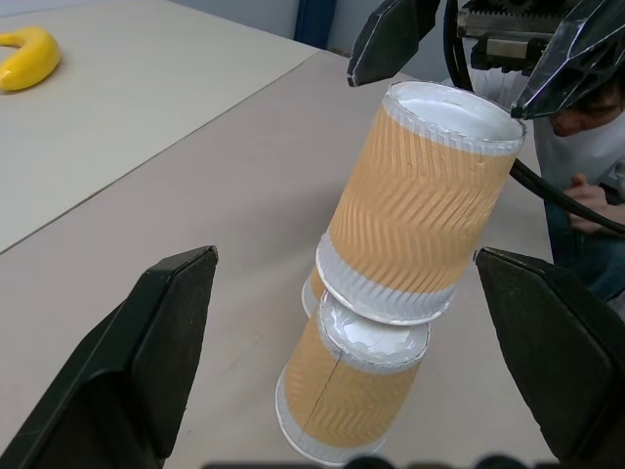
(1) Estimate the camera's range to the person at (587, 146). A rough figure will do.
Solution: About 88 cm.
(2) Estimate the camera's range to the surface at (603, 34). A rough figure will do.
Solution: About 10 cm.
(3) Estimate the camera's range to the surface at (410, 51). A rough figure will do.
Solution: About 16 cm.
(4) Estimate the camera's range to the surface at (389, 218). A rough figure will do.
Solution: About 14 cm.
